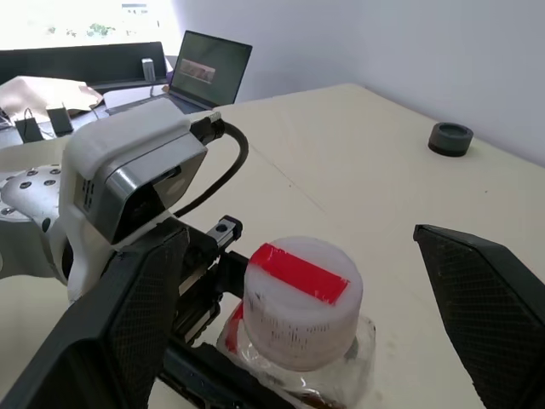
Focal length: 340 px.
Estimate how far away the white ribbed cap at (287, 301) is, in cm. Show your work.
True size ≈ 3.7 cm
Edges: (244, 294), (359, 313)
Apparent size = sqrt((359 - 244)^2 + (313 - 294)^2) = 117 px
Distance from the camera = focal length * true size / apparent size = 340 * 3.7 / 117 = 10.8 cm
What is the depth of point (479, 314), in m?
0.073
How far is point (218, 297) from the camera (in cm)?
18.7
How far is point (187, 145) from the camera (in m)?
0.127
